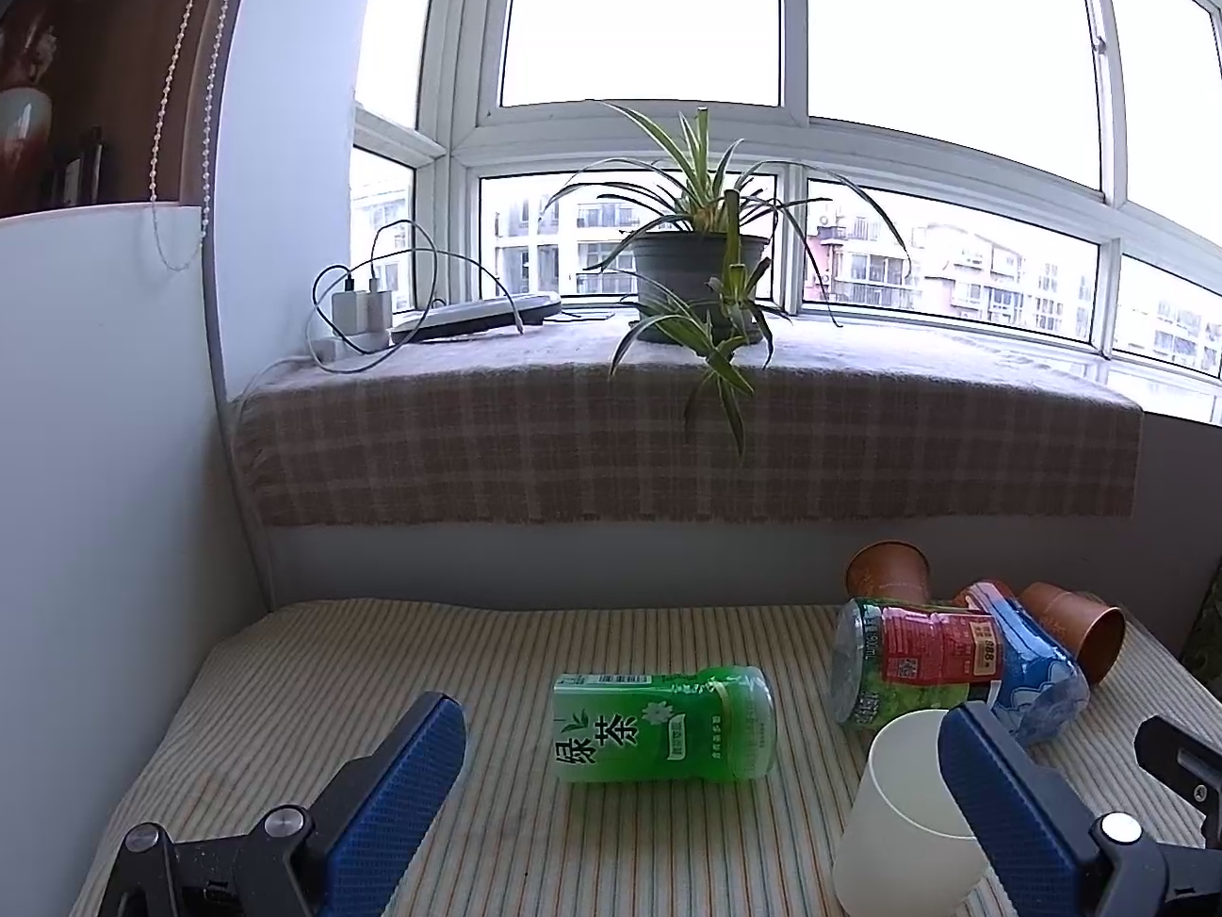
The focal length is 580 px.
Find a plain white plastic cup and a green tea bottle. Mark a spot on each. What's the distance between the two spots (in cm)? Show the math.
Plain white plastic cup: pixel (906, 863), depth ≈ 19.0 cm
Green tea bottle: pixel (618, 727), depth ≈ 28.3 cm
Gap in the image plane ≈ 12.5 cm
Depth gap = 28.3 − 19.0 = 9.3 cm
Total distance = √(gap in the image plane² + depth gap²) = √(12.5² + 9.3²) = 15.6 cm
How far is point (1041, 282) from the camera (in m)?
1.16
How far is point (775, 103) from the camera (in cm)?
94.7
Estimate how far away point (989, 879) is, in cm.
24.0
